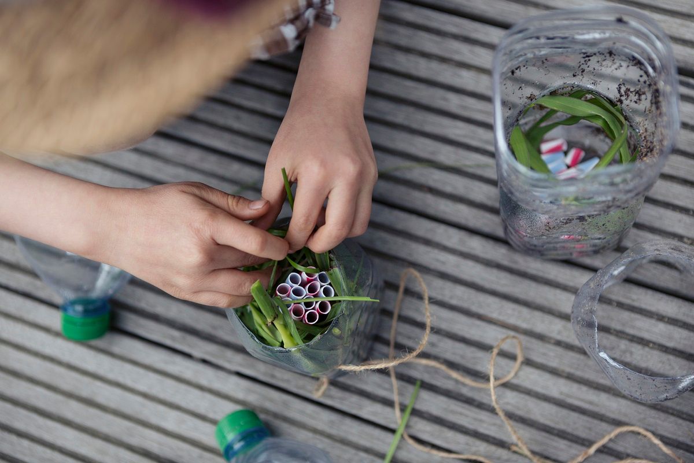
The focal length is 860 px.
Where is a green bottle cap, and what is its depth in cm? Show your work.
Location: (236, 427)
Edges: (215, 437), (257, 417)
Apparent size = √((257 - 215)² + (437 - 417)²) = 47 px
Real size ≈ 3.0 cm
Distance = focal length · real size / apparent size = 860 · 3.0 / 47 = 54.9 cm
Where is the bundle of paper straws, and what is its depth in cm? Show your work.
Location: (305, 291)
Edges: (285, 279), (328, 313)
Apparent size = √((328 - 285)² + (313 - 279)²) = 55 px
Real size ≈ 3.1 cm
Distance = focal length · real size / apparent size = 860 · 3.1 / 55 = 48.5 cm
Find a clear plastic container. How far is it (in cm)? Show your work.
Location: (608, 73)
Edges: (558, 258), (604, 8)
Apparent size = √((604 - 558)² + (258 - 8)²) = 254 px
Real size ≈ 14.5 cm
Distance = focal length · real size / apparent size = 860 · 14.5 / 254 = 49.1 cm
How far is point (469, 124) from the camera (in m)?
0.580
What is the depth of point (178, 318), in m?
0.596
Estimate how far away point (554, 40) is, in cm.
49.2
